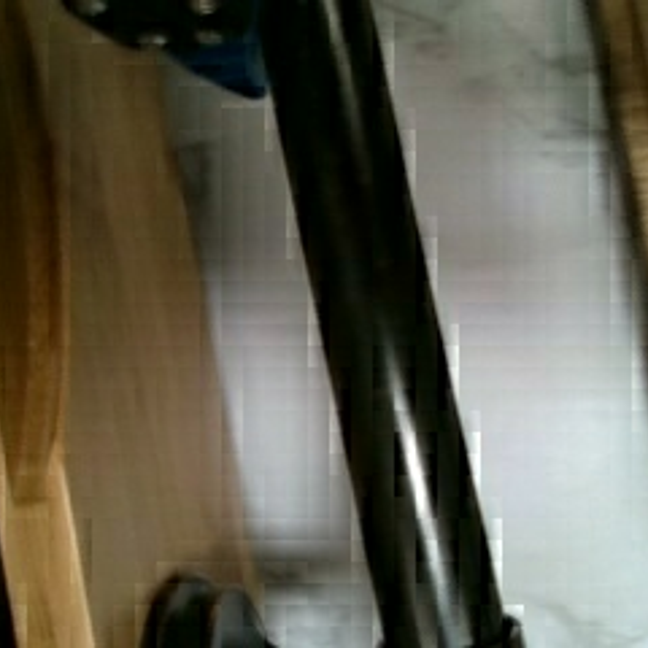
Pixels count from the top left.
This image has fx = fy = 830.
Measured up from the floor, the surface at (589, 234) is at 0.0 inches.
